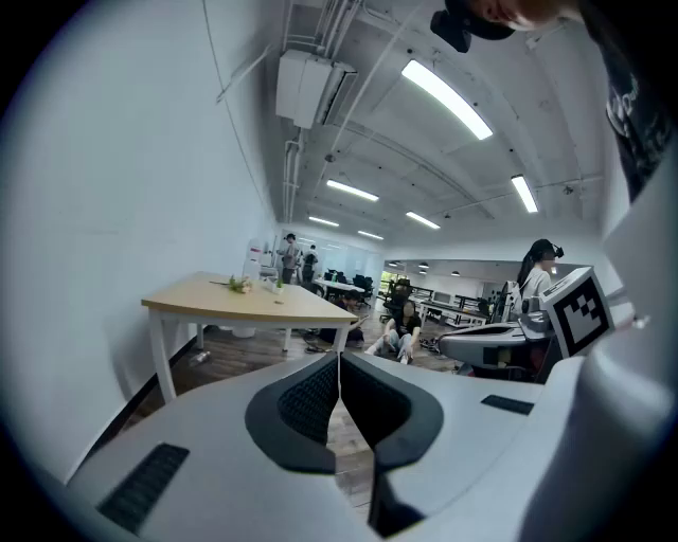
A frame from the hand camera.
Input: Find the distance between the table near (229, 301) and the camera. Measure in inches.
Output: 26.1 in.
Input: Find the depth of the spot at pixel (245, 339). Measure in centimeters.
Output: 168.9 cm.
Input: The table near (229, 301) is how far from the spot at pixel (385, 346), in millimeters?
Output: 2045 mm.
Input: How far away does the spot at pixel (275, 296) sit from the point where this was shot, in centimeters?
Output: 97.6 cm.
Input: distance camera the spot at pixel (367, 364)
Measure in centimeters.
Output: 8.5 cm.
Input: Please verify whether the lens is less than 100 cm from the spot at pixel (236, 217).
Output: No.
